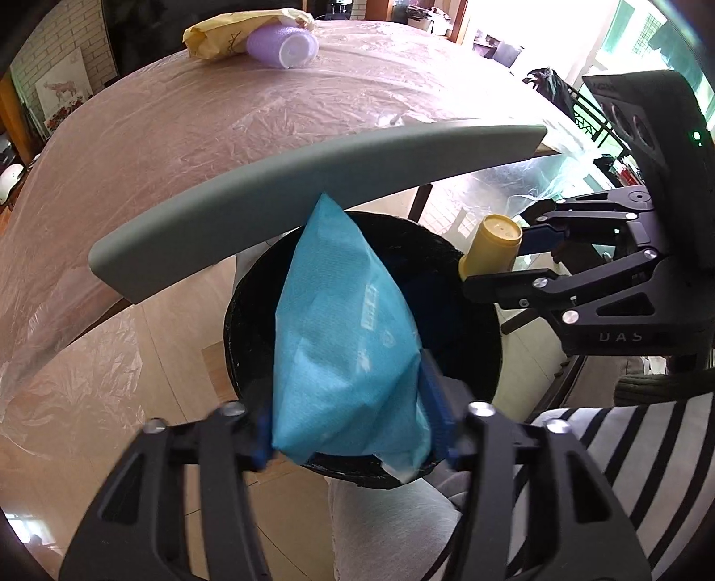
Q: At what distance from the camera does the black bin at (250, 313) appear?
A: The estimated depth of the black bin at (250, 313) from the camera is 208mm.
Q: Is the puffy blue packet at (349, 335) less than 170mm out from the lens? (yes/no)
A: yes
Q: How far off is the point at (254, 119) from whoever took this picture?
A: The point at (254, 119) has a depth from the camera of 135mm.
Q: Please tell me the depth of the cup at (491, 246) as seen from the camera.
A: The distance between the camera and the cup at (491, 246) comes out to 123mm.
